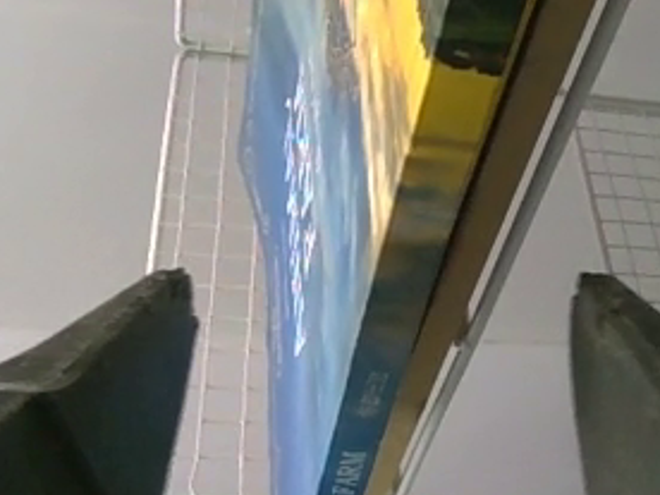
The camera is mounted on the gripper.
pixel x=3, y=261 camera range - 87.6 cm
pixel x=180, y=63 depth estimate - 42.8 cm
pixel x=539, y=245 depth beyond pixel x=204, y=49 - 44.6 cm
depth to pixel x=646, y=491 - 9.7 cm
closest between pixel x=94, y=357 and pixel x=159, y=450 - pixel x=94, y=357
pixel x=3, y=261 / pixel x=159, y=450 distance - 78.2 cm
